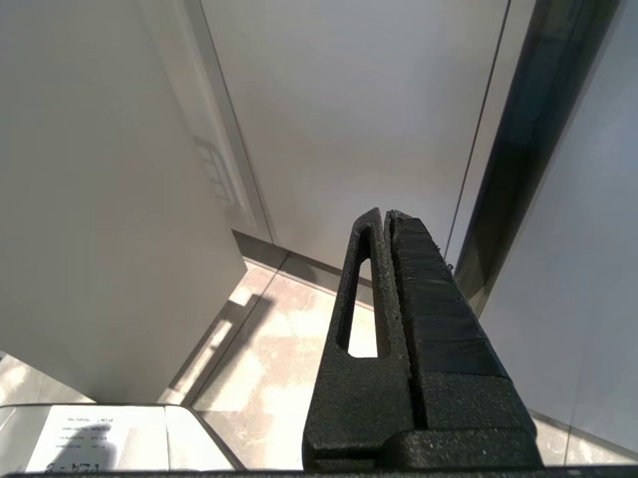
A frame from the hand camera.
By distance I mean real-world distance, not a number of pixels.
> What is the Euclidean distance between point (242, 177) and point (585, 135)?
roughly 50cm
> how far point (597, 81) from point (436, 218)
roughly 30cm
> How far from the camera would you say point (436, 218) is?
roughly 56cm
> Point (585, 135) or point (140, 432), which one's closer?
point (585, 135)
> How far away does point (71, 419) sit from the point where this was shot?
roughly 54cm
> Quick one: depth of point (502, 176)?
roughly 46cm
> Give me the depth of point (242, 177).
roughly 69cm
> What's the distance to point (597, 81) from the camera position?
roughly 27cm
